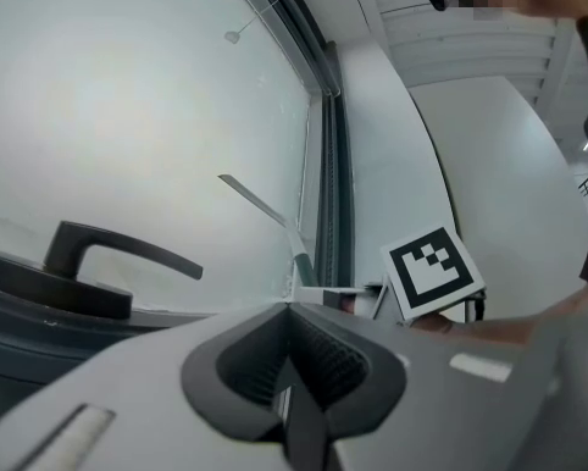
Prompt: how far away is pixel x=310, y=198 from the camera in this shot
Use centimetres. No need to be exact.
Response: 44 centimetres

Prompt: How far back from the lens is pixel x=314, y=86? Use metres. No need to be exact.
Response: 0.55 metres

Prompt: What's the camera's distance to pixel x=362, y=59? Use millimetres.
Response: 600 millimetres

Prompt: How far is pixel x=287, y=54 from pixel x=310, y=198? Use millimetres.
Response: 498 millimetres

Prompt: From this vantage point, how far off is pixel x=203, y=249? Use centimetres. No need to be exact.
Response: 21 centimetres

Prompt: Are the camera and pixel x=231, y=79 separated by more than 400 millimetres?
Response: No

